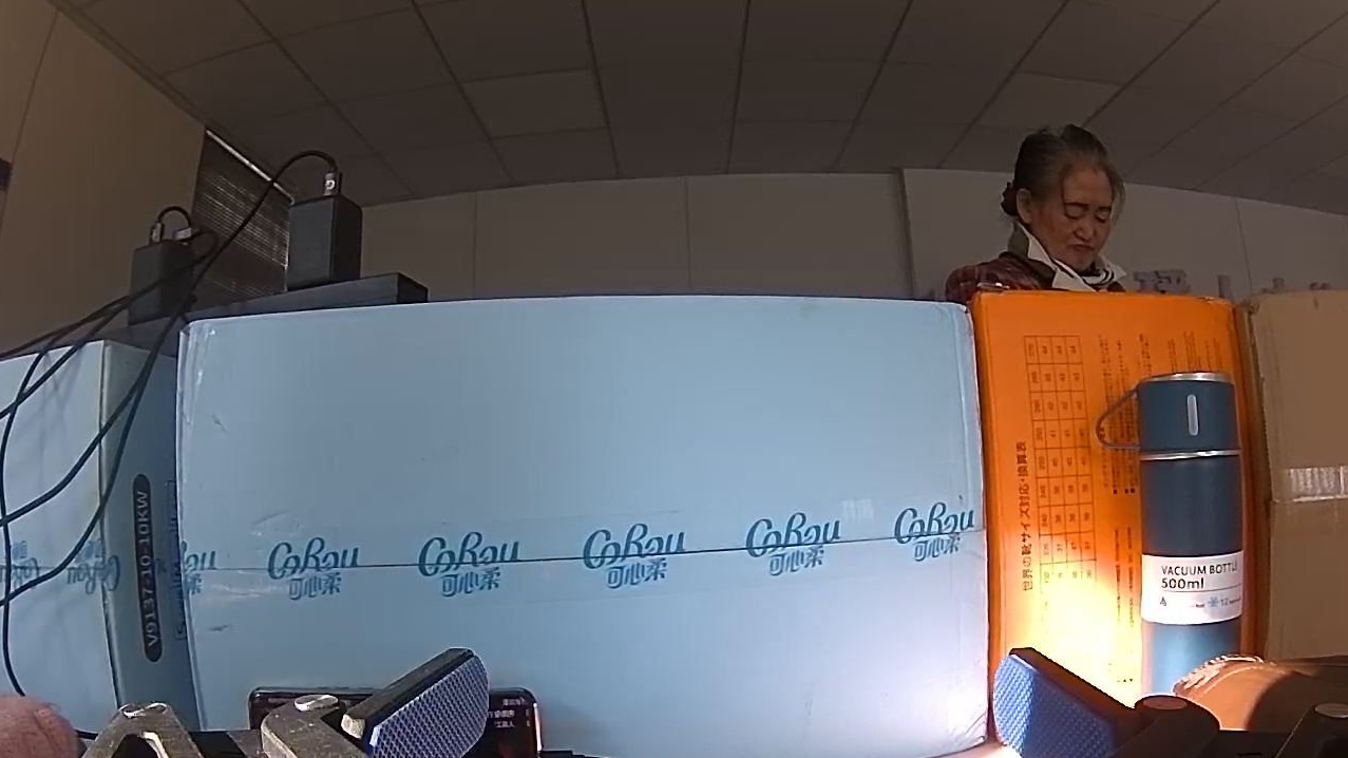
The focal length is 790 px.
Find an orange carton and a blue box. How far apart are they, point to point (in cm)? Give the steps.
Orange carton: at (1058, 356), depth: about 46.6 cm
Blue box: at (706, 523), depth: about 41.9 cm
Difference across the image: about 24.0 cm
Depth difference = 46.6 - 41.9 = 4.7 cm
Distance = sqrt(difference across the image^2 + depth difference^2) = sqrt(24.0^2 + 4.7^2) = 24.5 cm
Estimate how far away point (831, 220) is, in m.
4.12
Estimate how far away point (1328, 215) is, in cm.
409.8
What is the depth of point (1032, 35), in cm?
268.2
